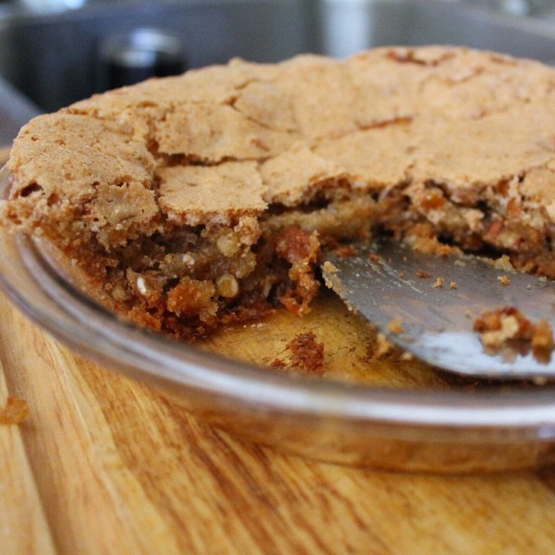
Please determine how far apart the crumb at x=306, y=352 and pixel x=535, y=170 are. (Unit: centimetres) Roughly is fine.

11cm.

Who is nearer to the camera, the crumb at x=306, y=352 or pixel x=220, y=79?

The crumb at x=306, y=352.

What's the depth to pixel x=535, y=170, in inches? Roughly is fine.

14in.

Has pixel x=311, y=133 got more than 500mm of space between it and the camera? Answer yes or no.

No.

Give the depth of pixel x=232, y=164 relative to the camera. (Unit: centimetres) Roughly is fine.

35cm.

